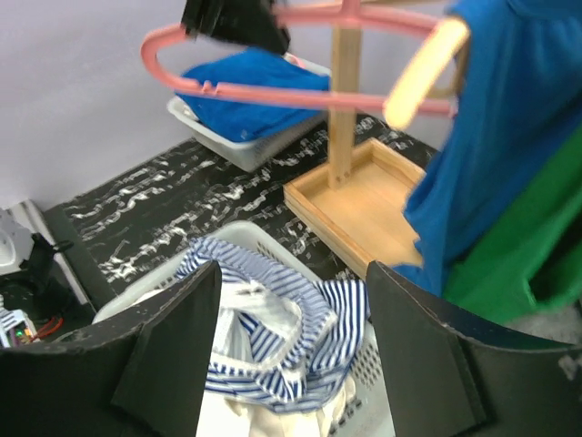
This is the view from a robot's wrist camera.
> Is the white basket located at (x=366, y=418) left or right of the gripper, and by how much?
To be in line with the white basket located at (x=366, y=418), the fingertips should slide 9.4 centimeters right.
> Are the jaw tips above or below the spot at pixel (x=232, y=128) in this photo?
The jaw tips appear below the spot at pixel (x=232, y=128) in the photo.
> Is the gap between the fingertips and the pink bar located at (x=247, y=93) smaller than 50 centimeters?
yep
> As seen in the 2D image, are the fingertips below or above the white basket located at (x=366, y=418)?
In the 2D image, the fingertips are above the white basket located at (x=366, y=418).
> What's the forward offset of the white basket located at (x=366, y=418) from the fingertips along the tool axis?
Depth-wise, along the approach, the white basket located at (x=366, y=418) lies in front of the fingers by 1.8 centimeters.
